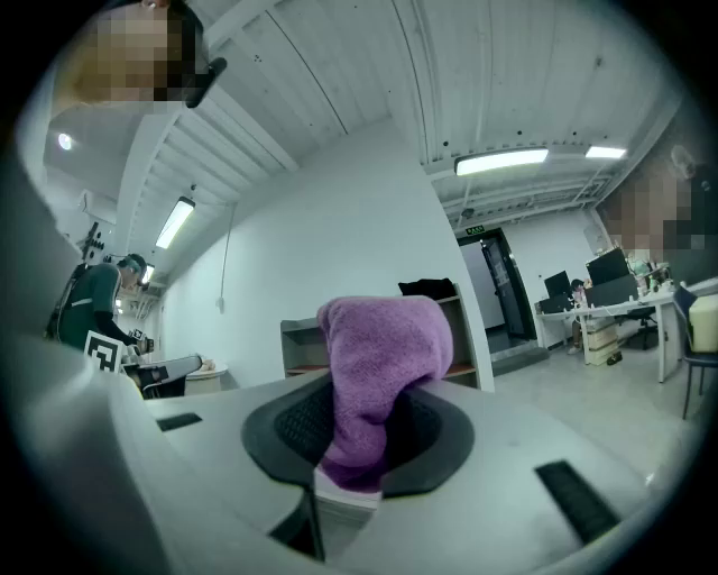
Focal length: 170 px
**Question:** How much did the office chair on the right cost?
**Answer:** I can't tell from a photo

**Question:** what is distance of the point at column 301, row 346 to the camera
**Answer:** 952 mm.

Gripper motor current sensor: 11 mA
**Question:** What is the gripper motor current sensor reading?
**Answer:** 11 mA

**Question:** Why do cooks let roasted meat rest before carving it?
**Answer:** Resting lets the juices settle back through the meat, so less runs out when it is cut.

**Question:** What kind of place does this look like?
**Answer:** It looks like an indoor office or lab space with white walls and a ribbed white ceiling.

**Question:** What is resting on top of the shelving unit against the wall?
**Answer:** A dark, crumpled item

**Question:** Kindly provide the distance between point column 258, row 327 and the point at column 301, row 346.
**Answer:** 447 mm.

